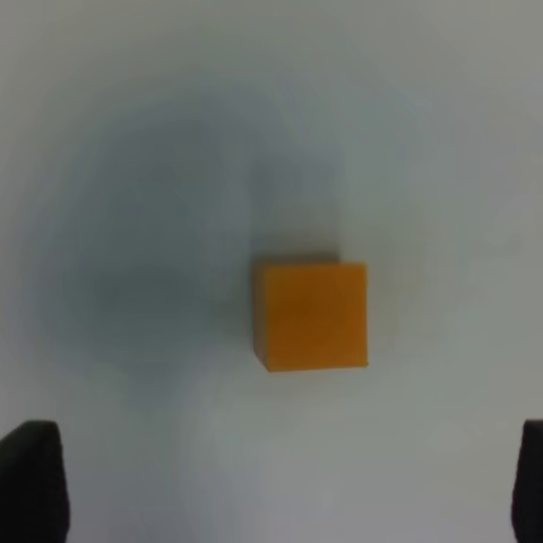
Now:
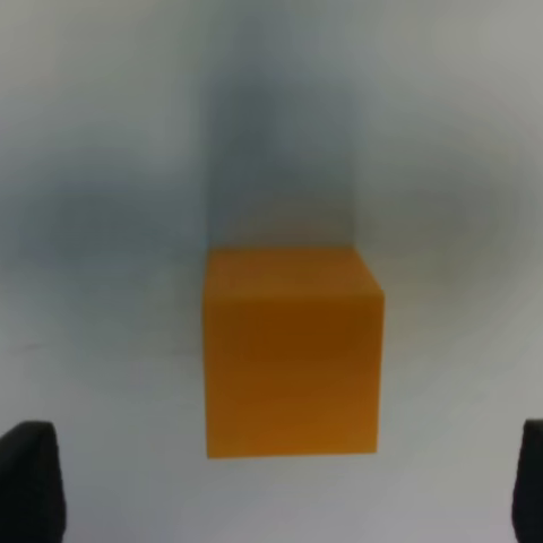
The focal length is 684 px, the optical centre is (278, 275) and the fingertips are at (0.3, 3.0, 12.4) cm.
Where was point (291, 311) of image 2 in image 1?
[311, 274]
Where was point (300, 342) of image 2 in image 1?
[316, 293]
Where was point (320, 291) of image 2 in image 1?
[327, 263]
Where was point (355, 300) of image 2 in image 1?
[349, 268]
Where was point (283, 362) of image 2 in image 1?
[306, 308]
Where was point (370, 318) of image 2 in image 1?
[358, 279]
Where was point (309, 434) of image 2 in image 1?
[323, 354]
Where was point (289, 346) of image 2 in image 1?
[310, 297]
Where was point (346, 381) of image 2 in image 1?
[344, 317]
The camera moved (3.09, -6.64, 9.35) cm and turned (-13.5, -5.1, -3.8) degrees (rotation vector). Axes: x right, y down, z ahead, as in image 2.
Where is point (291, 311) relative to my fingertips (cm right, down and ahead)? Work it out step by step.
In image 1: (311, 274)
Lens distortion: small
Without the rotation = (311, 274) rotated by (13.5, 5.1, 3.8) degrees = (380, 113)
Disparity in y = 113 - 311 = -198 px
Pixels from centre = 113 - 275 = -162 px
Depth = (focal length * move down - pixels from centre * move ahead) / disparity = (684 * (-6.64) - (-162) * 9.35) / (-198) = (-4541.76 - (-1514.7)) / (-198) = -3027.06 / (-198) = 15.3 cm
Right of the camera = (x - centre x) * depth / focal length = (291 - 278) * 15.3 / 684 = 0.3 cm
Down from the camera = (y - centre y) * depth / focal length = (311 - 275) * 15.3 / 684 = 0.8 cm
From the fingertips = (right, down, depth) - fingertips = (0.3, 0.8, 15.3) - (0.3, 3.0, 12.4) = (0.0, -2.2, 2.9) cm
Would closing now pinch that exact spot? no
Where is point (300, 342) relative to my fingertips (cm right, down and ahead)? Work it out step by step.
In image 1: (316, 293)
Lens distortion: small
Without the rotation = (316, 293) rotated by (13.5, 5.1, 3.8) degrees = (383, 134)
Disparity in y = 134 - 342 = -208 px
Pixels from centre = 134 - 275 = -141 px
Depth = (focal length * move down - pixels from centre * move ahead) / disparity = (684 * (-6.64) - (-141) * 9.35) / (-208) = (-4541.76 - (-1318.35)) / (-208) = -3223.41 / (-208) = 15.5 cm
Right of the camera = (x - centre x) * depth / focal length = (300 - 278) * 15.5 / 684 = 0.5 cm
Down from the camera = (y - centre y) * depth / focal length = (342 - 275) * 15.5 / 684 = 1.5 cm
From the fingertips = (right, down, depth) - fingertips = (0.5, 1.5, 15.5) - (0.3, 3.0, 12.4) = (0.2, -1.5, 3.1) cm
Would closing now pinch that exact spot? no
